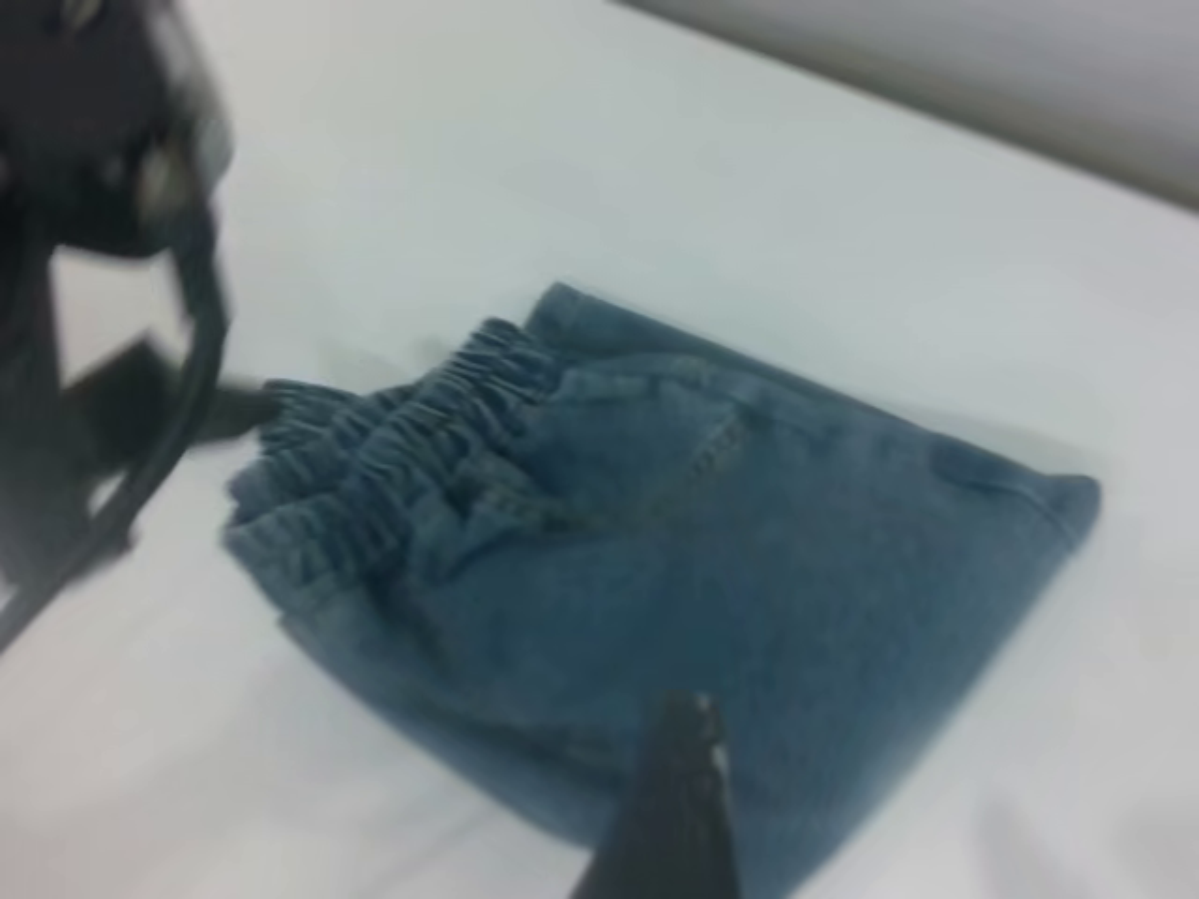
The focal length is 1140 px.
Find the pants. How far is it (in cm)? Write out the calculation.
Pixel: (750, 562)
Edge pixels: (260, 449), (957, 705)
Apparent size = sqrt((957 - 260)^2 + (705 - 449)^2) = 743 px
Actual size ≈ 32.0 cm
Depth = focal length * actual size / apparent size = 1140 * 32.0 / 743 = 49.1 cm
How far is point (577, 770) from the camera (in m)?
0.447
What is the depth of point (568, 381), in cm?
51.7
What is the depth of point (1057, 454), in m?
0.450
